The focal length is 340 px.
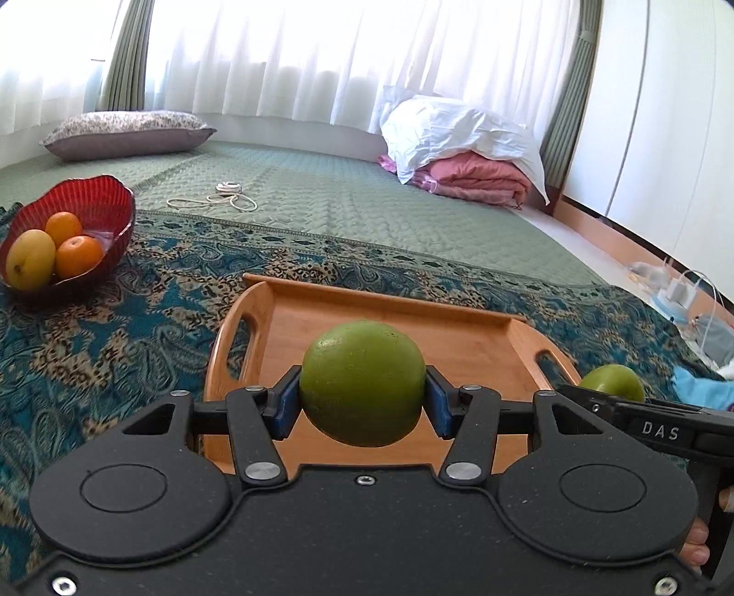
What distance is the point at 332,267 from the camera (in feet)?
1.56

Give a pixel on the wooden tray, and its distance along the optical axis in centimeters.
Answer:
(459, 339), 39.6 centimeters

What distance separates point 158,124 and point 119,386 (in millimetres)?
1122

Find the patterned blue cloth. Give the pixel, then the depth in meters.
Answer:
(115, 330), 0.272 meters

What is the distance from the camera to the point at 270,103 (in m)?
1.38

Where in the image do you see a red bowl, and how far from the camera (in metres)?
[99, 211], 0.370 metres

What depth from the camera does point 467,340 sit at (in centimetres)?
40.1

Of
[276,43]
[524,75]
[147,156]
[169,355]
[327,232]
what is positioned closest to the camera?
[169,355]

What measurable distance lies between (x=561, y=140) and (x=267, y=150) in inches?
58.48

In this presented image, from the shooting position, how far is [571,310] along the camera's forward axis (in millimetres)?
565

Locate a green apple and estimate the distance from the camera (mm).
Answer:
(363,383), 116 mm

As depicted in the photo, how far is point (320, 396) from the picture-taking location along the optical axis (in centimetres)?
11.8

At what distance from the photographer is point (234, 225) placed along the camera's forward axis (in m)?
0.55

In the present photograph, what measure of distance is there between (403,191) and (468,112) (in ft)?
1.66

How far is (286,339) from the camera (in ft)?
1.08

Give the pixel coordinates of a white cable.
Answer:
[225,197]

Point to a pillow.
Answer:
(129,133)

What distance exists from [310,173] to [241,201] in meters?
0.46

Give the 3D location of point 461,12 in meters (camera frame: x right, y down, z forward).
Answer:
(0.470, -1.354, 1.217)

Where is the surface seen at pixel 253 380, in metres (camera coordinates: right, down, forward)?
(-0.092, 0.075, 0.266)

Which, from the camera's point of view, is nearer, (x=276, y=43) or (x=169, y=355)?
(x=169, y=355)

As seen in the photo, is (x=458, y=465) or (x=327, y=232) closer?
(x=458, y=465)

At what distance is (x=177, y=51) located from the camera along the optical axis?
114.3 cm
